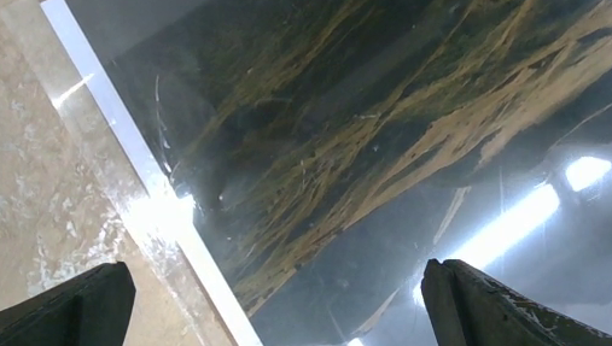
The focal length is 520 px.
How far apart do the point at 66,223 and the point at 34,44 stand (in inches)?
3.83

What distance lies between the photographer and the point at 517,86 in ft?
0.95

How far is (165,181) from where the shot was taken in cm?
28.4

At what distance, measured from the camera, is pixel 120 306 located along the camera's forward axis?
13.9 centimetres

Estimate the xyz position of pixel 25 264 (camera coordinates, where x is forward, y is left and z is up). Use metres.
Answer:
(0.285, 0.155, -0.051)

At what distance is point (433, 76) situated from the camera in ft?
0.94

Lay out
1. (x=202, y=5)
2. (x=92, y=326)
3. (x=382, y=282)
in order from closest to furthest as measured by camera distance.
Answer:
(x=92, y=326)
(x=202, y=5)
(x=382, y=282)

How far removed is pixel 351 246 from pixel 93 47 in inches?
6.95

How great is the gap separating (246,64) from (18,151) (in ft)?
0.43

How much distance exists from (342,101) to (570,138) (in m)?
0.13

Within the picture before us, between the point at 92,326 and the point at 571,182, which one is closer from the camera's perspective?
the point at 92,326

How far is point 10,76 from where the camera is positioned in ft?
0.90

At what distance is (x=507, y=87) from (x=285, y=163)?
13.1 cm

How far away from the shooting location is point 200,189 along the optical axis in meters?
0.29

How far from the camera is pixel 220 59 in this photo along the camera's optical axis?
0.916 feet

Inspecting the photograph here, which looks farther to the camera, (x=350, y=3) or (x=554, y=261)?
(x=554, y=261)

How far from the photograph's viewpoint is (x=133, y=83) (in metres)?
0.28

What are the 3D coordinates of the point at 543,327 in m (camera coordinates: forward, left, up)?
(0.092, -0.043, -0.028)

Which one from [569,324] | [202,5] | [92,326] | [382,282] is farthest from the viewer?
[382,282]

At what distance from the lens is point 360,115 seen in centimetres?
28.6

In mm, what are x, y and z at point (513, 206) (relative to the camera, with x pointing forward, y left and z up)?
(297, -119, -19)

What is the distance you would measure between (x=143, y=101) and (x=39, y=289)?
0.12 meters
